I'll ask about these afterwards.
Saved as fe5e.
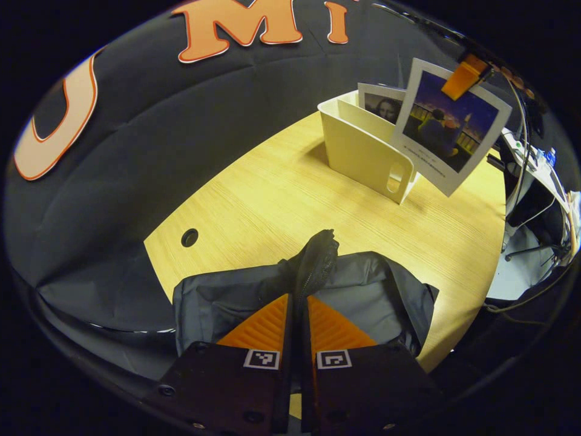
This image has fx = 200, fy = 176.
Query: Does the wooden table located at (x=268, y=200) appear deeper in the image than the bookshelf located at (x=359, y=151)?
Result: Yes.
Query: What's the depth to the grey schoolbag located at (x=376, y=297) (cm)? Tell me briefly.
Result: About 25.9 cm.
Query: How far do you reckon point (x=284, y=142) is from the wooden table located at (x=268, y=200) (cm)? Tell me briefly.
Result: About 27.6 cm, straight-line.
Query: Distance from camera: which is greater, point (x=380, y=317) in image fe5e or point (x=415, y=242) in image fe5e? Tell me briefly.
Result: That would be point (x=415, y=242) in image fe5e.
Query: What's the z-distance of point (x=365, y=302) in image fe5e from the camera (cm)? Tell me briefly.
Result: Looks like 25.8 cm.
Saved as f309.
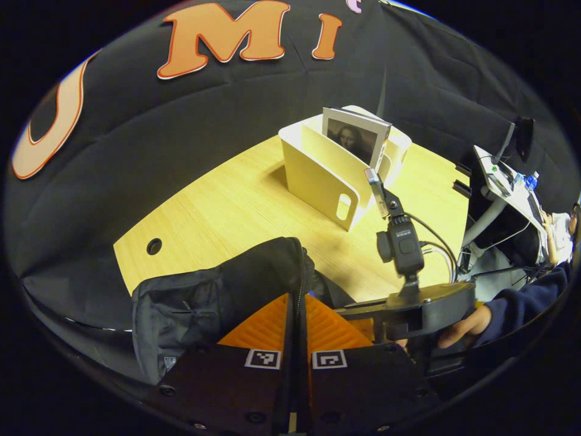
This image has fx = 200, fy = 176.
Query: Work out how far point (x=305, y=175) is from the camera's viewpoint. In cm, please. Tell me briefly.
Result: The depth is 41.8 cm.
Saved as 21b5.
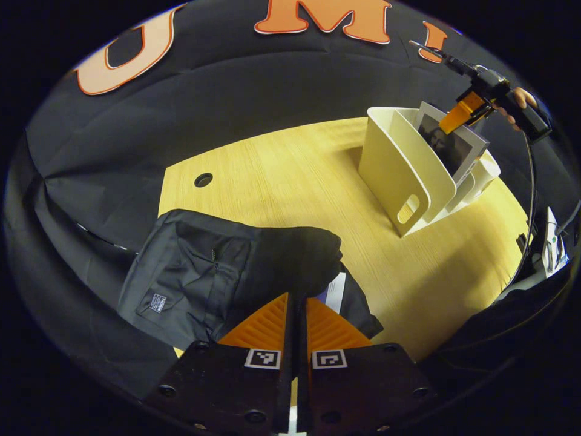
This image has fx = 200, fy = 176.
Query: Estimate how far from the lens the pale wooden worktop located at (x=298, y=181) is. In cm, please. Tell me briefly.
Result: 46.1 cm or so.
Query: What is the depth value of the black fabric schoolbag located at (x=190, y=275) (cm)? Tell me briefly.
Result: Around 27.8 cm.
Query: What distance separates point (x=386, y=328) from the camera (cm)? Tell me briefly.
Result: It's about 26.4 cm away.
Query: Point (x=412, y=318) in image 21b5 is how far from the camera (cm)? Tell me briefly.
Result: 26.6 cm or so.
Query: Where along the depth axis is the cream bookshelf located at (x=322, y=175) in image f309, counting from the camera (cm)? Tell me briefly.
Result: Around 37.2 cm.
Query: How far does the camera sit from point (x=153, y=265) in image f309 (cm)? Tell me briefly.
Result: It's 39.1 cm away.
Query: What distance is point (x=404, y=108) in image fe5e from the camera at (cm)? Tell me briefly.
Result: I'd say 23.4 cm.
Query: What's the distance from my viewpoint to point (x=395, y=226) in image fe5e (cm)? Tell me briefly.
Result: It's roughly 36.1 cm from the lens.
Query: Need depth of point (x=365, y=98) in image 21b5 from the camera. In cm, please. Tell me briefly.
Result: Point (x=365, y=98) in image 21b5 sits about 50.0 cm away.
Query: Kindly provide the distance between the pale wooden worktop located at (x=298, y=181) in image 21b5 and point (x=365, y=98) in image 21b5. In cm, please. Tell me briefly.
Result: I'd say 43.1 cm.
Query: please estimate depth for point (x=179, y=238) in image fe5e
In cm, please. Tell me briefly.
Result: The depth is 45.1 cm.
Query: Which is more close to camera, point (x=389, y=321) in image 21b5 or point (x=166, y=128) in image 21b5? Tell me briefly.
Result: That would be point (x=389, y=321) in image 21b5.
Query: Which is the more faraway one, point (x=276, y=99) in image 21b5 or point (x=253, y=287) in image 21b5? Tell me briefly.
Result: I'd go with point (x=276, y=99) in image 21b5.
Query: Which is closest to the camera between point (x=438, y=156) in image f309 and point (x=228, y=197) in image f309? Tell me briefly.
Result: Should be point (x=228, y=197) in image f309.
